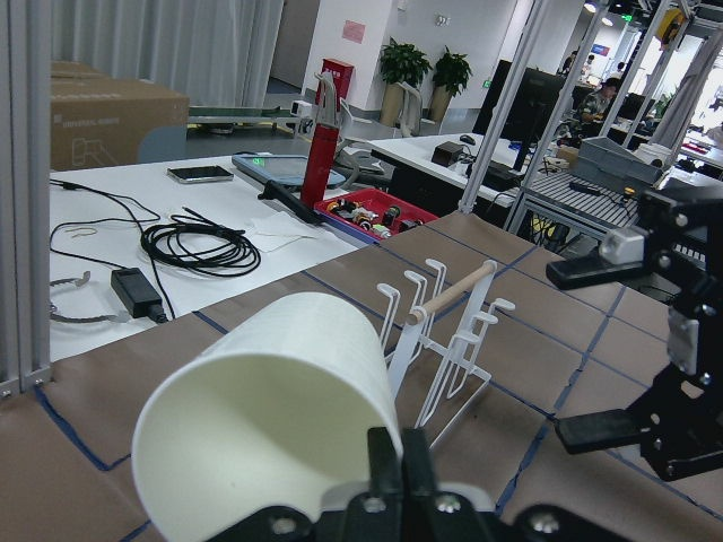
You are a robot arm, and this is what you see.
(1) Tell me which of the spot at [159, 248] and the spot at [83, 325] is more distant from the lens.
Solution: The spot at [159, 248].
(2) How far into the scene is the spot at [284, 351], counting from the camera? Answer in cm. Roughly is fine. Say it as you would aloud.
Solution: Fifteen centimetres.
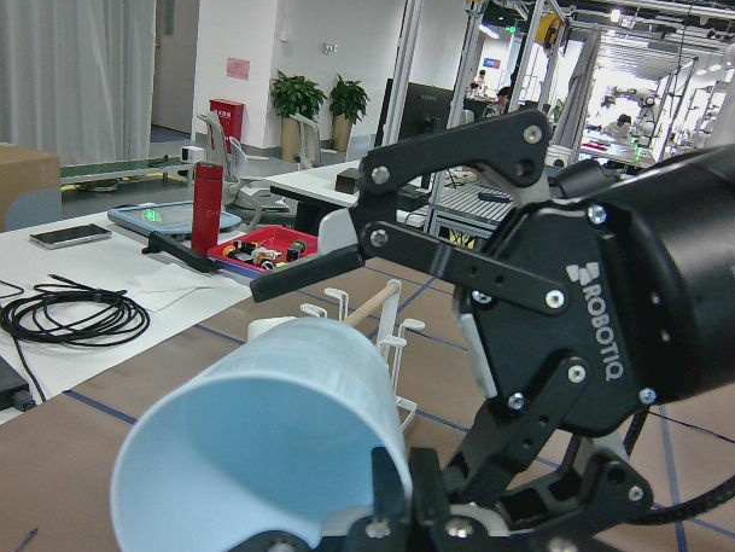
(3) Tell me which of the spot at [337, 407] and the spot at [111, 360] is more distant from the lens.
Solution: The spot at [111, 360].
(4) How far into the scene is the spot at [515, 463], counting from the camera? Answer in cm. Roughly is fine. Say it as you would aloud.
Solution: Eighteen centimetres.
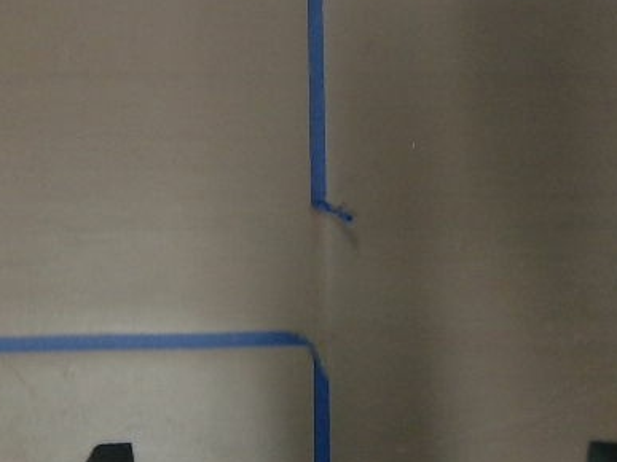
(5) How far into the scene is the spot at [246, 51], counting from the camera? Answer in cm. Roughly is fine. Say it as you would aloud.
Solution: Forty-six centimetres.
